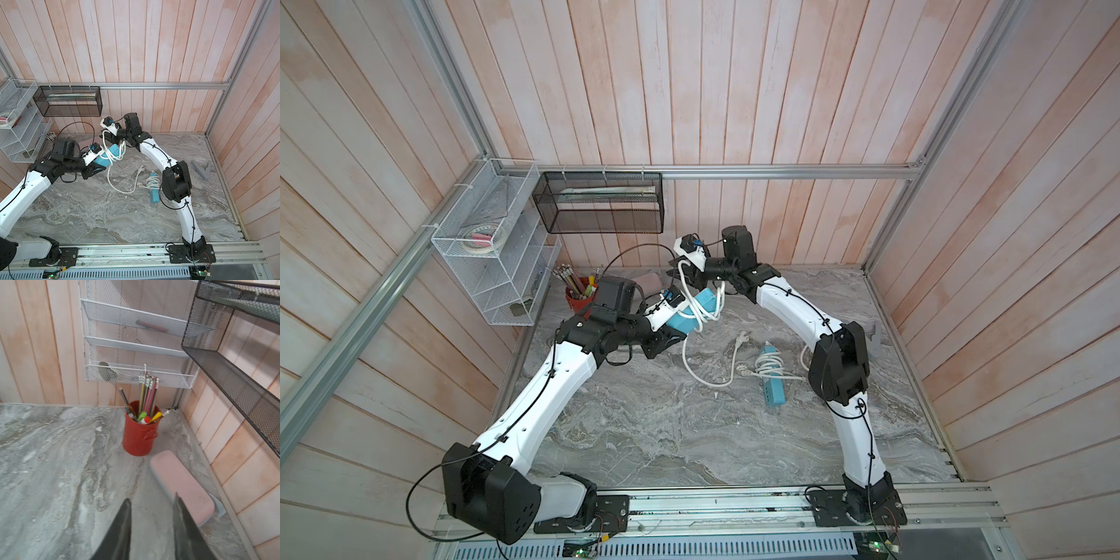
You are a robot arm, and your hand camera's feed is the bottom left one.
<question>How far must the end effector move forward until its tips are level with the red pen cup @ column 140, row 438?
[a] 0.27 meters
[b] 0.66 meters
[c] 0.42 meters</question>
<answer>a</answer>
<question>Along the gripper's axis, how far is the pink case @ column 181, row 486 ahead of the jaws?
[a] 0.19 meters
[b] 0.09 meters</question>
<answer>a</answer>
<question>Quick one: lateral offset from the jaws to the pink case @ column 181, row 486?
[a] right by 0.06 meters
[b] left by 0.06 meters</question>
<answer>a</answer>
